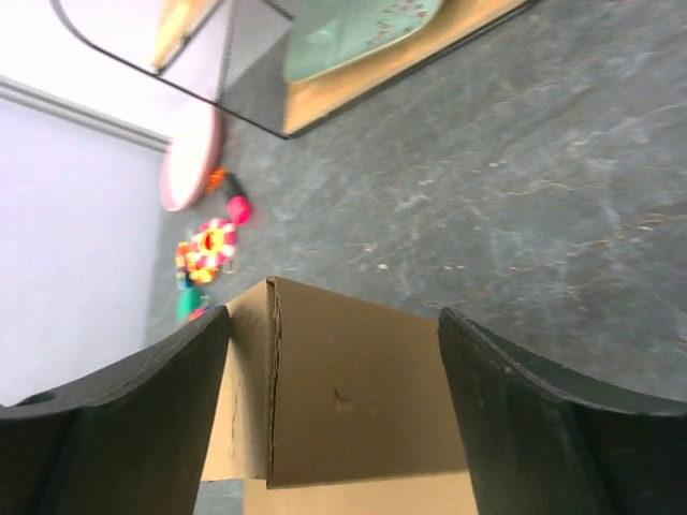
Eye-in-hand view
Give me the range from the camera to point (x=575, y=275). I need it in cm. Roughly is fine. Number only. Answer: 23
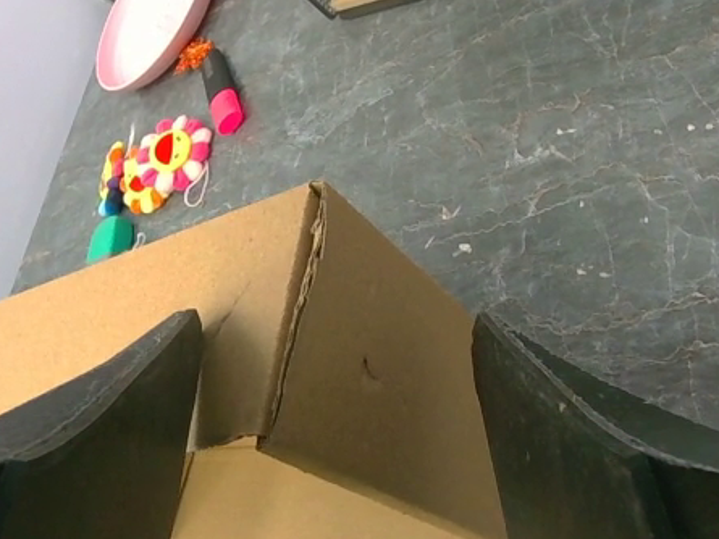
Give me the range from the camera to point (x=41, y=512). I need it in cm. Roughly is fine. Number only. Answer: 7
